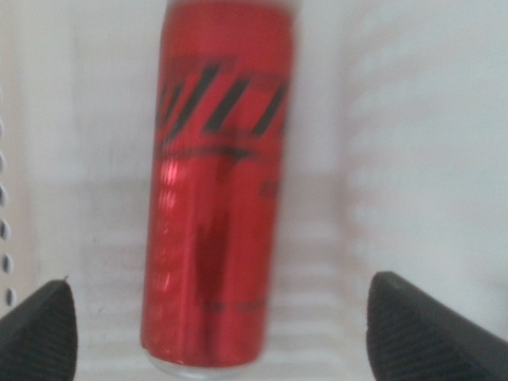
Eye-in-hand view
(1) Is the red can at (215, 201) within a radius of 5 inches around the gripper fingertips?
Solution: yes
